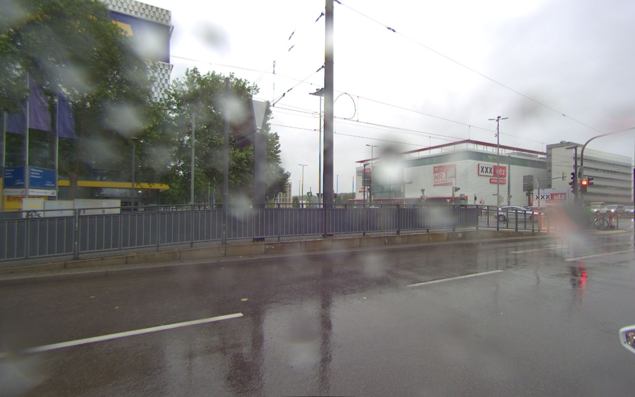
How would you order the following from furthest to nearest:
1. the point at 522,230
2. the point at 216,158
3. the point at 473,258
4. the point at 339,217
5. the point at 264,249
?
the point at 216,158 > the point at 522,230 > the point at 473,258 > the point at 339,217 > the point at 264,249

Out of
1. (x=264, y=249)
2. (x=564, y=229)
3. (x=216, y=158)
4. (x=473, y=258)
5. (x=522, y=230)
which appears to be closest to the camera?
(x=264, y=249)

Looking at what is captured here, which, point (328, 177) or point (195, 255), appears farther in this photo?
point (328, 177)

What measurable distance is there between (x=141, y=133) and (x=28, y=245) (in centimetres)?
2645

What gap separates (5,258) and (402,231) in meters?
9.78

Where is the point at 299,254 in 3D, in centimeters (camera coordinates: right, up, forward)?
(-52, -129, 820)

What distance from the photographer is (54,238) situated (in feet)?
20.2

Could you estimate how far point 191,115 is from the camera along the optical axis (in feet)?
24.9

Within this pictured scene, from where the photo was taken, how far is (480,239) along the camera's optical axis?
12.1 m

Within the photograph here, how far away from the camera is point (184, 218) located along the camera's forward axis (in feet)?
24.0

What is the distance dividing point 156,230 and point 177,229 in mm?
408

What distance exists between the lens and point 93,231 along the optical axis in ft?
21.3

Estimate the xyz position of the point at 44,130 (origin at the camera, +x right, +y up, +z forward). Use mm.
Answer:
(-25870, 6369, 30584)

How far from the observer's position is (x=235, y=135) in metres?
9.53

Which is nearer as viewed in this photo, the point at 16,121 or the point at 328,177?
the point at 328,177

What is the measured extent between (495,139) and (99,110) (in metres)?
49.9

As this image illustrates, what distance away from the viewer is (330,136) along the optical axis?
32.1 feet

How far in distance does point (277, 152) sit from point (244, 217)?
109 feet

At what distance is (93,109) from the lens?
27730 mm

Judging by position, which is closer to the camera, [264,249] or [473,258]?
[264,249]

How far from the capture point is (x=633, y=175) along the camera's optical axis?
459 inches

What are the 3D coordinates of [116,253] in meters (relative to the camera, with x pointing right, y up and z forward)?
(-4.13, -1.03, 6.62)

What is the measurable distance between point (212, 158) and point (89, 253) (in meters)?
31.0
